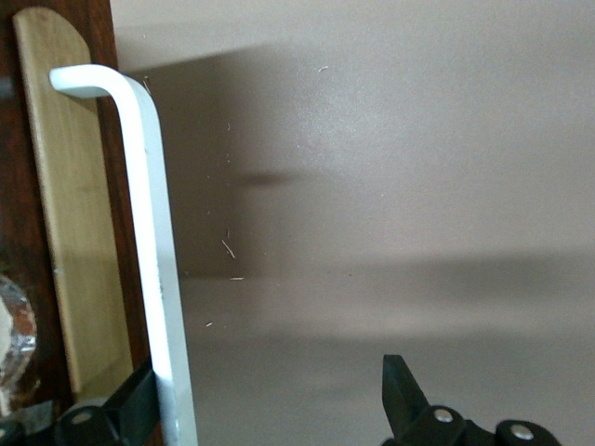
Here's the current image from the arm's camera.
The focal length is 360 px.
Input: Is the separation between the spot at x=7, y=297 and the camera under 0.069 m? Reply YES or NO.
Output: NO
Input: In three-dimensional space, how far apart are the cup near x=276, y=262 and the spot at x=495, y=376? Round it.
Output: I don't see the cup anywhere in the frame.
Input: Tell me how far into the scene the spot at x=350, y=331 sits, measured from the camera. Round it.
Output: 0.27 m
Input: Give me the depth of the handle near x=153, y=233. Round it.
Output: 0.13 m
